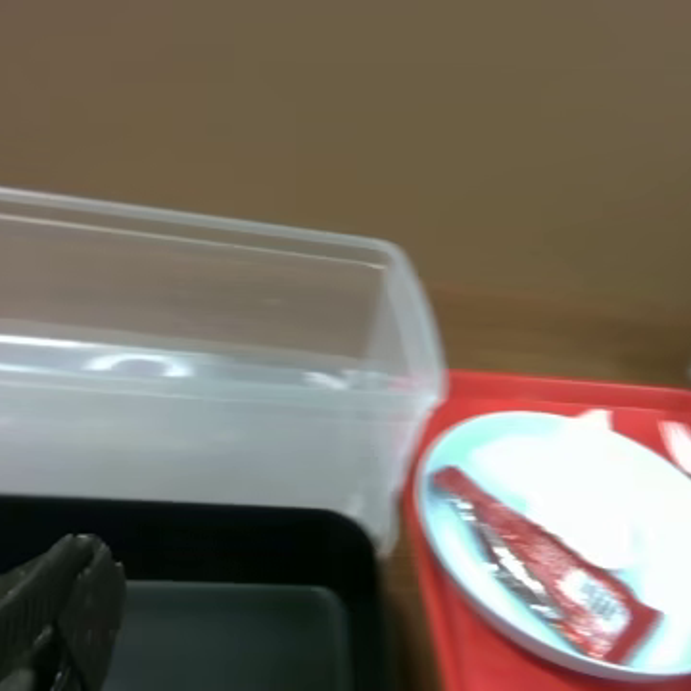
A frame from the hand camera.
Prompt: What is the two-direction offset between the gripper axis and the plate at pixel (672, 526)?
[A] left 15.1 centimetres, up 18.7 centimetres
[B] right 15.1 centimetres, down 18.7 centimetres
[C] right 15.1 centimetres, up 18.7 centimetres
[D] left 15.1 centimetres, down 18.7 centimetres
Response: B

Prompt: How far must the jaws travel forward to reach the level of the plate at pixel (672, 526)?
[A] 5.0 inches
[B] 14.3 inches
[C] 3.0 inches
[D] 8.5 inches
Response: D

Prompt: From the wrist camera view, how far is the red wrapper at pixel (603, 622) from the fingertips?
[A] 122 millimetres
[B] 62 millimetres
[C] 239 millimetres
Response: C

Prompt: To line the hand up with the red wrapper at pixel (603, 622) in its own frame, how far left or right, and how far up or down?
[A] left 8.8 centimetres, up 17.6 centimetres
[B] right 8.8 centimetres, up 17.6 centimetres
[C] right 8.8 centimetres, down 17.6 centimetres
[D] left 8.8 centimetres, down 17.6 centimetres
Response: C

